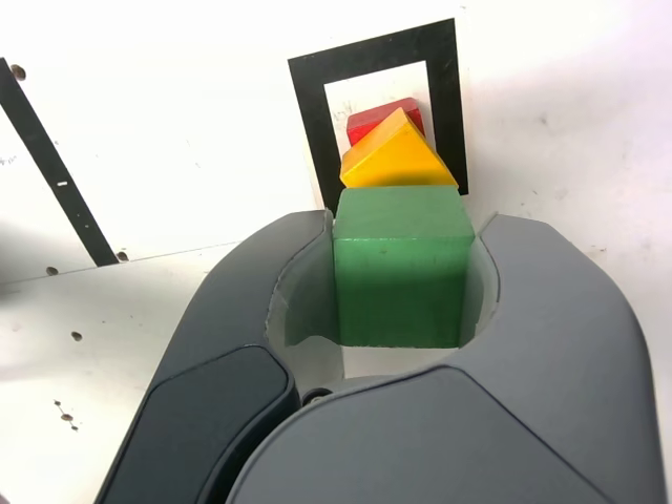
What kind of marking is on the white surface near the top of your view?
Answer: There is a thick black outline of a square-cornered frame.
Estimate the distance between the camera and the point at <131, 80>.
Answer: Approx. 25.3 cm
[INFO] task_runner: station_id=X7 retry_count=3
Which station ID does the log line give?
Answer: The station ID is X7.
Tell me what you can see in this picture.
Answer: A grey gripper has its fingers on either side of a green block, with a yellow block and a red block just beyond it on a white surface marked with black lines.
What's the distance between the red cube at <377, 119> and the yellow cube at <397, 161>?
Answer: Approx. 4.8 cm
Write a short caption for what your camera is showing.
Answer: Gripper fingers around a green block, with yellow and red blocks behind it.
